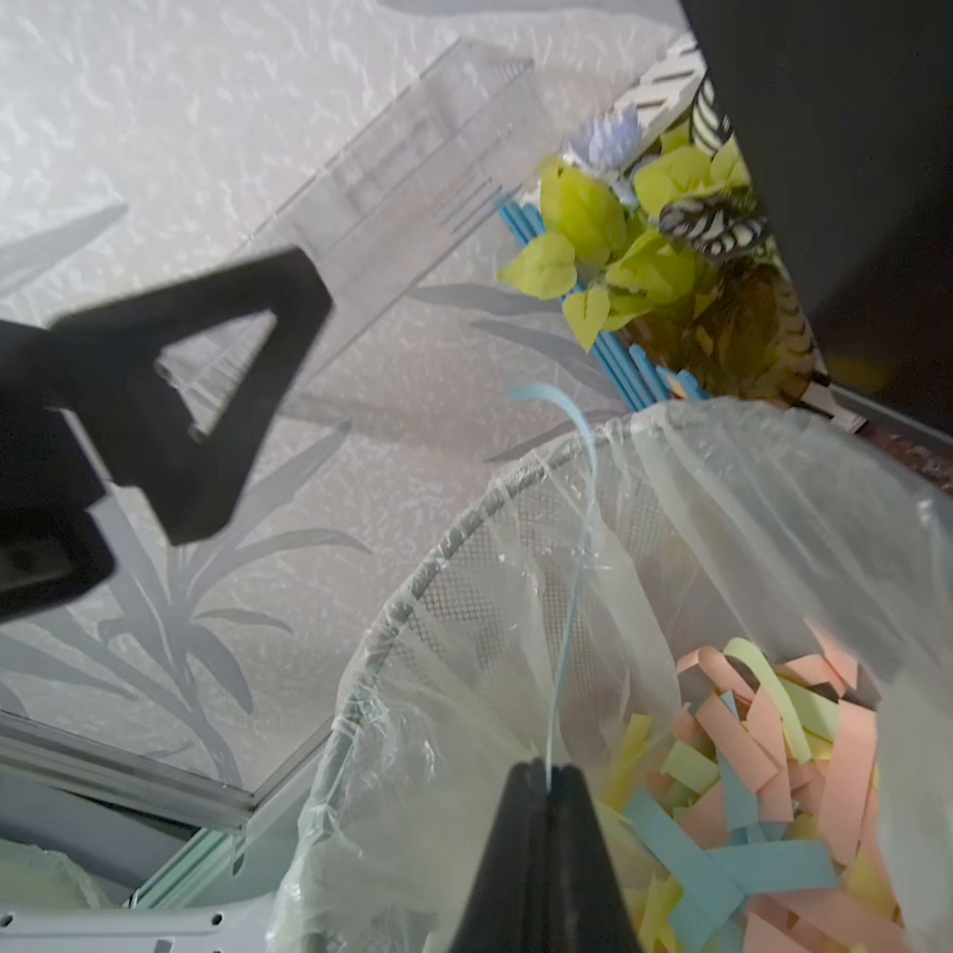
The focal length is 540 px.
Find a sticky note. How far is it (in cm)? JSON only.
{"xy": [789, 865], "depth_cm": 25.6}
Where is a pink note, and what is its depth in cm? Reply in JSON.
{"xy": [847, 782], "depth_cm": 24.6}
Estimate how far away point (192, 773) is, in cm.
62.2
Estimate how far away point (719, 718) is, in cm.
31.3
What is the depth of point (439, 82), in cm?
42.8
